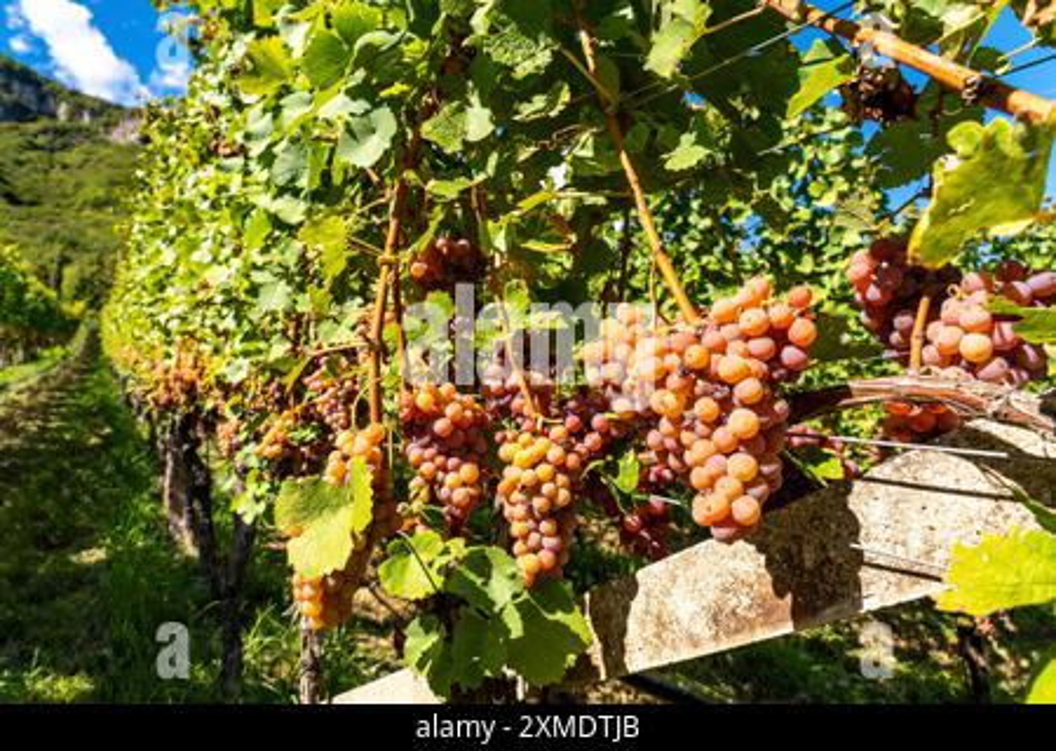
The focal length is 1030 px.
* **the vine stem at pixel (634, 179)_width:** 0.008 meters
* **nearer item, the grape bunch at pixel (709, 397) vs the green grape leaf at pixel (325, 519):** The grape bunch
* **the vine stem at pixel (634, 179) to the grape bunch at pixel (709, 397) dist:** 0.161 meters
